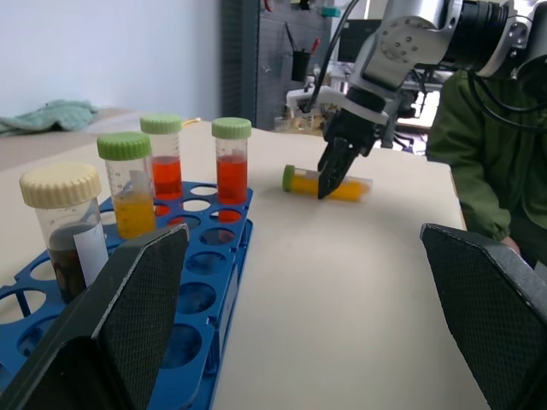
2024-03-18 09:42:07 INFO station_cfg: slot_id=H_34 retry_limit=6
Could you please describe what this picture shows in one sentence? A robot arm is gripping a capped tube lying on a pale table, while other capped tubes stand in a rack nearby and a gripper's dark fingers frame the view.
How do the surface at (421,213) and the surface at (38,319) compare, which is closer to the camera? the surface at (38,319)
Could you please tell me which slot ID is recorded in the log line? The recorded slot ID is H_34.
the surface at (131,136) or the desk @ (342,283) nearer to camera the surface at (131,136)
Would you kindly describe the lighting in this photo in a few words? Soft, fairly even indoor light.
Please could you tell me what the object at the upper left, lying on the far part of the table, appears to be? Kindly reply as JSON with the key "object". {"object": "crumpled cloth"}
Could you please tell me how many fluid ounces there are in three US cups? There are 24 US fluid ounces in three US cups.
